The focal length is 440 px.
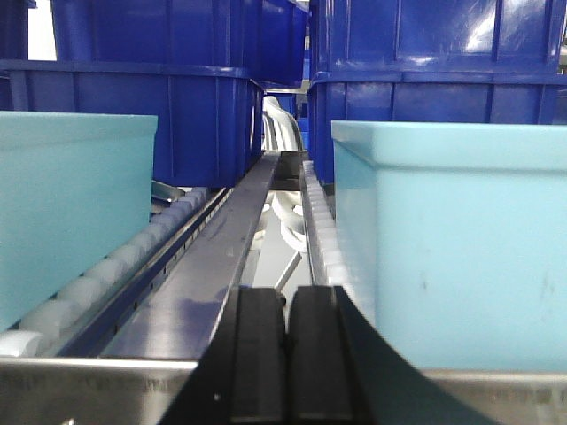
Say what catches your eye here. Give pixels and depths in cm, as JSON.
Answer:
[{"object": "steel divider strip", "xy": [212, 274], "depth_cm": 29.8}]

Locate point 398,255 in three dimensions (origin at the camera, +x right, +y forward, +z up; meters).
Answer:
(0.056, 0.215, -0.028)

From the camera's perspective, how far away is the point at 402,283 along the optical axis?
0.22 m

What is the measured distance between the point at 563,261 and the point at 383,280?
0.08 m

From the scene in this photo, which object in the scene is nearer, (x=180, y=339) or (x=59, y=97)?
(x=180, y=339)

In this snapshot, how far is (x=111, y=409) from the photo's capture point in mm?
177

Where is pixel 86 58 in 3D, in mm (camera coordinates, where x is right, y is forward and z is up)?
(-298, 670, 211)

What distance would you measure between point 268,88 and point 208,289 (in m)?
0.67

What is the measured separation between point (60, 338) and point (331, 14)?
0.52 meters

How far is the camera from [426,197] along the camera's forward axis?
206 mm

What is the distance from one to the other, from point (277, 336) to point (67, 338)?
0.782 feet

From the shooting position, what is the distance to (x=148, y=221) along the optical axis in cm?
45.7

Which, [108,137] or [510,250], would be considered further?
[108,137]

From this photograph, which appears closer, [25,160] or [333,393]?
[333,393]

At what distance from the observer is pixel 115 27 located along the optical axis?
655 mm

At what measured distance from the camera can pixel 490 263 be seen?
0.706 ft

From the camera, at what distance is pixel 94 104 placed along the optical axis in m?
0.61

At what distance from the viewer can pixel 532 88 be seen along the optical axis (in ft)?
1.89
